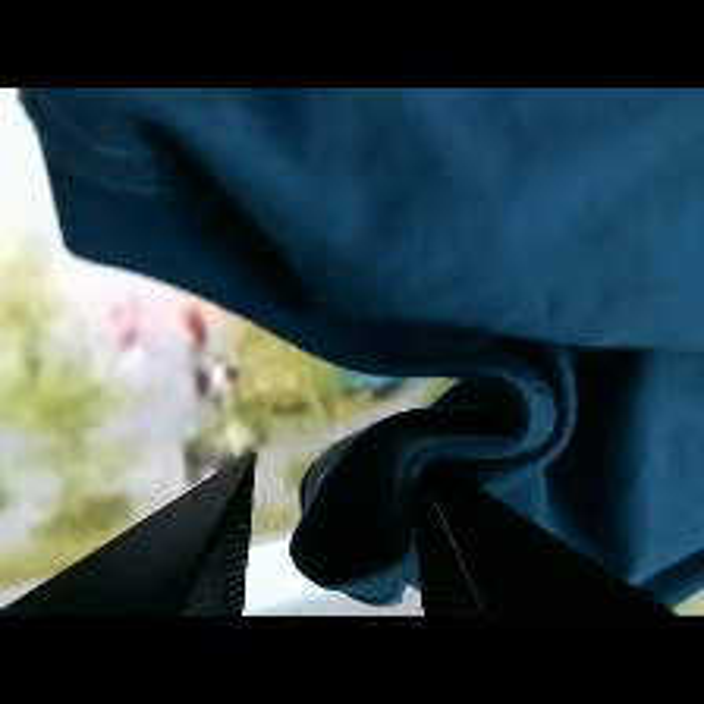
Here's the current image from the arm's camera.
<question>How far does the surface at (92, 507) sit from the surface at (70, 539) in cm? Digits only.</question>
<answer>1.2</answer>
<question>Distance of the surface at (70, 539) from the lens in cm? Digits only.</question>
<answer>22.5</answer>
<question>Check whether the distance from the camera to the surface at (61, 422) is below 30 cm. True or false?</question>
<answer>True.</answer>
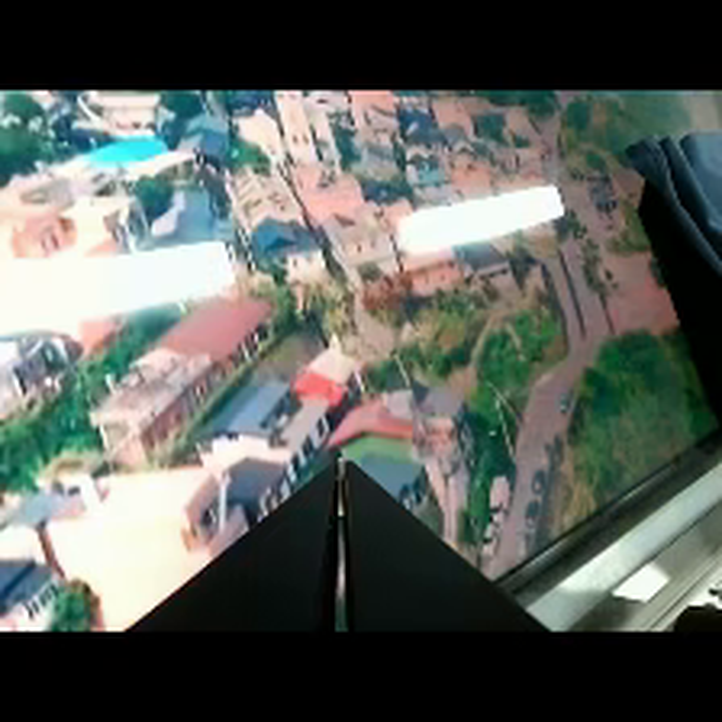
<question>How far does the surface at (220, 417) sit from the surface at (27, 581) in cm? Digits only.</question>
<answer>16.8</answer>
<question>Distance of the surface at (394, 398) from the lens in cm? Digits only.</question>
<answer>66.4</answer>
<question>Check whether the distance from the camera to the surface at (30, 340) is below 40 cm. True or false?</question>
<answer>False.</answer>
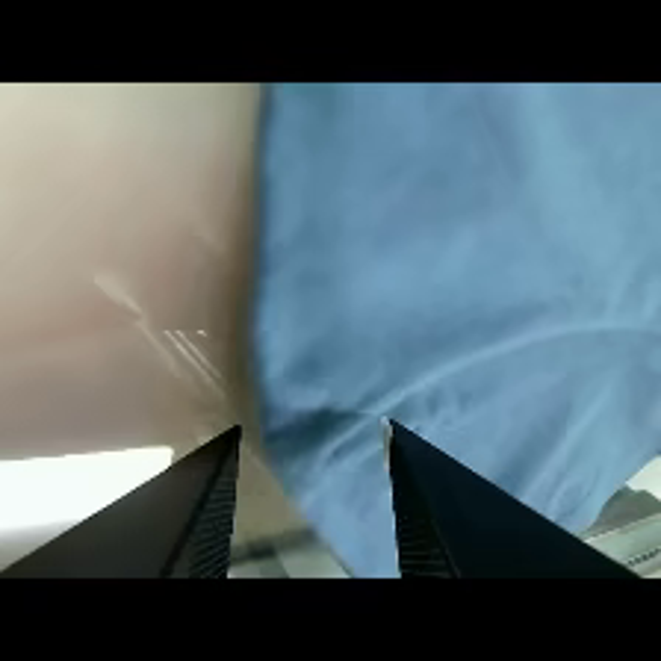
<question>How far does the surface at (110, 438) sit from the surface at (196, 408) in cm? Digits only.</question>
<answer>2.6</answer>
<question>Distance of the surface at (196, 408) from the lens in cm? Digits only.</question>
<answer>20.8</answer>
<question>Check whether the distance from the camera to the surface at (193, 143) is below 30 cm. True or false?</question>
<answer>True.</answer>
